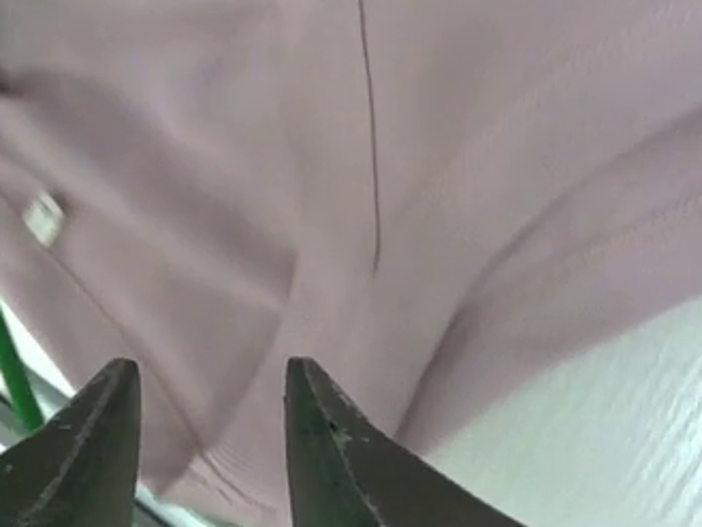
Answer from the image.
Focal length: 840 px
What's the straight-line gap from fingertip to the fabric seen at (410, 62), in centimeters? 9.8
